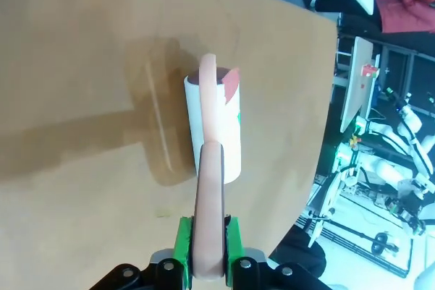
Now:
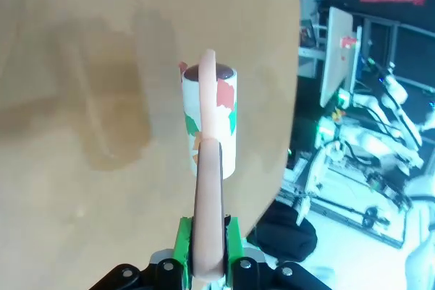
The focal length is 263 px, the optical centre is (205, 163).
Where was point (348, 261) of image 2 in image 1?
[354, 286]
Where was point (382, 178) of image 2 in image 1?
[399, 202]
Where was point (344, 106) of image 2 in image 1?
[360, 133]
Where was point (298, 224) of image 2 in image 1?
[309, 246]
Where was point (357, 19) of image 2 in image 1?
[376, 47]
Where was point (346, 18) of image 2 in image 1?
[368, 46]
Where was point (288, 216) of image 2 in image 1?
[300, 239]
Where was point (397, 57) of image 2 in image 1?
[412, 86]
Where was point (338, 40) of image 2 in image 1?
[360, 68]
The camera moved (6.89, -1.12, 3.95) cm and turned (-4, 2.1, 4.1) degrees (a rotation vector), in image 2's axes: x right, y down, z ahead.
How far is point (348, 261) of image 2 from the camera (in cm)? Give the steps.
Same point in image 1: (354, 286)
Lens distortion: too large to triangulate
Depth by eye: about 284.3 cm
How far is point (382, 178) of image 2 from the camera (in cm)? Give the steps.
Same point in image 1: (399, 202)
Lens distortion: too large to triangulate
Depth by eye: about 58.8 cm
